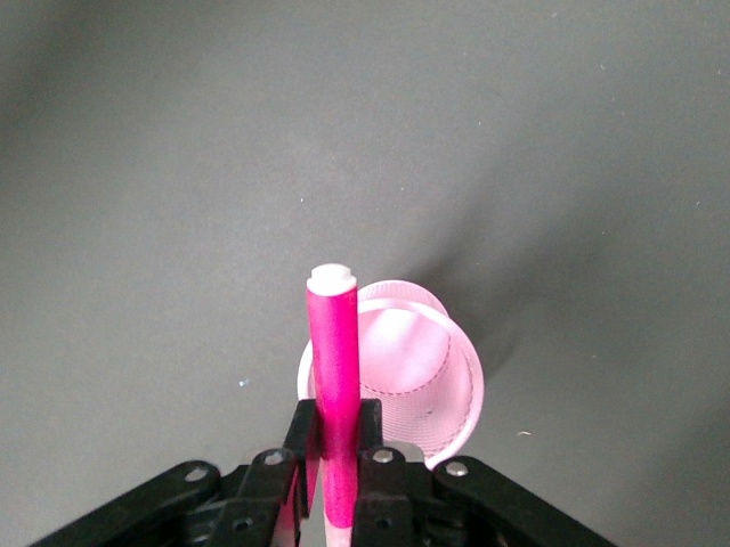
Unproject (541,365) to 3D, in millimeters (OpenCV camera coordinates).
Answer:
(118, 59, 301)

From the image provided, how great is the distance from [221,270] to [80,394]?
0.148m

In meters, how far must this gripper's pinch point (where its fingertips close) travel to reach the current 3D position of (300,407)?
0.024

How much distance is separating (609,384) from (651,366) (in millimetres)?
30

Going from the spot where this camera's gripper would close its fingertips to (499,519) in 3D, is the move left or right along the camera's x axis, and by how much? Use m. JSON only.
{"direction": "right", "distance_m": 0.038}

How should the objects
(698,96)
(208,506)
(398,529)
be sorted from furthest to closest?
(698,96), (208,506), (398,529)

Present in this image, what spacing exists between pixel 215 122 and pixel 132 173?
0.069m

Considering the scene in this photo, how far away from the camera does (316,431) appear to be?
15.3cm

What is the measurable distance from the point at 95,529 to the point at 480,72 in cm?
29.4

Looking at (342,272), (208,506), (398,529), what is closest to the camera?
(398,529)

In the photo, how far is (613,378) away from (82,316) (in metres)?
0.378

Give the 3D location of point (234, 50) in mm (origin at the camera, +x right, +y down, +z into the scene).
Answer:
(-89, -151, 290)

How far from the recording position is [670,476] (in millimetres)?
303

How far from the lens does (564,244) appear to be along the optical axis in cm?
29.0

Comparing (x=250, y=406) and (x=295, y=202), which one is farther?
(x=250, y=406)

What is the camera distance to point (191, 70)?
29.4 centimetres

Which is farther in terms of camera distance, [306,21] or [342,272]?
[306,21]

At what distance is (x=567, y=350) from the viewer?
11.74 inches

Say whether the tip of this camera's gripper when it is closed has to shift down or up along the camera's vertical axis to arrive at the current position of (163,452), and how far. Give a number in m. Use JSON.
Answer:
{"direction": "down", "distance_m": 0.069}

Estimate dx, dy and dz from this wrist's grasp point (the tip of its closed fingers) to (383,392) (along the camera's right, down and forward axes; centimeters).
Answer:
(2.1, 1.6, 13.7)

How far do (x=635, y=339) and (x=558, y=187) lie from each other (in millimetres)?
115

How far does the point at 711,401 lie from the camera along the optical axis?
295mm

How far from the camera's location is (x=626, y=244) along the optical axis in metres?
0.287

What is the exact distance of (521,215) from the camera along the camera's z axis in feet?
0.950

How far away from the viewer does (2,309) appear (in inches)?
12.79

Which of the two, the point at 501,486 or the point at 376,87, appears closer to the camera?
the point at 501,486

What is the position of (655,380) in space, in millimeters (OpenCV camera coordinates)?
(194, 69, 296)
